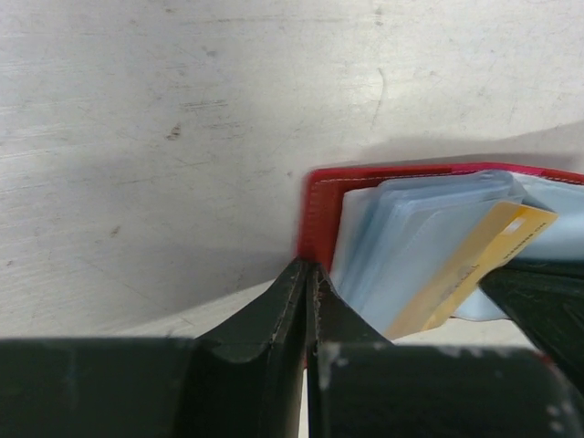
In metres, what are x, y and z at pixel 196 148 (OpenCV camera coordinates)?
(-0.026, -0.020, 0.113)

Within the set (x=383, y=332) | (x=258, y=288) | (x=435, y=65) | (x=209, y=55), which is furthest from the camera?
(x=383, y=332)

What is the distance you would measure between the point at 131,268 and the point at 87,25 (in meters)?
0.069

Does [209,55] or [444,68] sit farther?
[444,68]

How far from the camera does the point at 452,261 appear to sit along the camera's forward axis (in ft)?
0.532

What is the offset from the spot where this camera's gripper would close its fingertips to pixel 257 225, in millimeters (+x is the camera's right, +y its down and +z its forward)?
(-17, -16, -13)

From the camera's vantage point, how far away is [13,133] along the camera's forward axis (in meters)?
0.094

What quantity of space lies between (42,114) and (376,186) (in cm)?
10.1

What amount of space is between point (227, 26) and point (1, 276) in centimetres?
9.0

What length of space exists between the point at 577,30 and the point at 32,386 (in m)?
0.194

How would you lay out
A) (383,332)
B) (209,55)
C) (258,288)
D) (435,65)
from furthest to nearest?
(383,332), (258,288), (435,65), (209,55)

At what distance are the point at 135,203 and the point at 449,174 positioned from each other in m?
0.113

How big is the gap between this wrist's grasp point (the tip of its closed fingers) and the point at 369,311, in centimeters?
3.6

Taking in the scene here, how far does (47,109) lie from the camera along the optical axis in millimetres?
94

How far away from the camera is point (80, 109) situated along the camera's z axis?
0.097 metres

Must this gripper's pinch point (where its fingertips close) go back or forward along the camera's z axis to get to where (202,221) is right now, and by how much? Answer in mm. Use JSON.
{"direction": "back", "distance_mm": 23}

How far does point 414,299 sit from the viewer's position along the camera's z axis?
0.170 meters

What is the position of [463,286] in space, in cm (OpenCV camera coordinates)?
(8.0, 3.2, 17.9)

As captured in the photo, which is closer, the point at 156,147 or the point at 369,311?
the point at 156,147

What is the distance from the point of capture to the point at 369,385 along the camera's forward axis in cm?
3.0

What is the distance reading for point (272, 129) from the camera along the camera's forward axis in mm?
119

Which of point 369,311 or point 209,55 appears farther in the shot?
point 369,311

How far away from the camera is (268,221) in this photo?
0.137 meters

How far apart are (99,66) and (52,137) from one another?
0.068 ft

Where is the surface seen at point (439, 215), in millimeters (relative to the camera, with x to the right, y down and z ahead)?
(54, -1, 141)

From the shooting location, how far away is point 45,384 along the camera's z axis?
1.25 inches

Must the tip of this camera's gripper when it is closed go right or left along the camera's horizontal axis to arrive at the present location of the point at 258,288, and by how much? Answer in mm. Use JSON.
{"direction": "left", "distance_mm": 18}
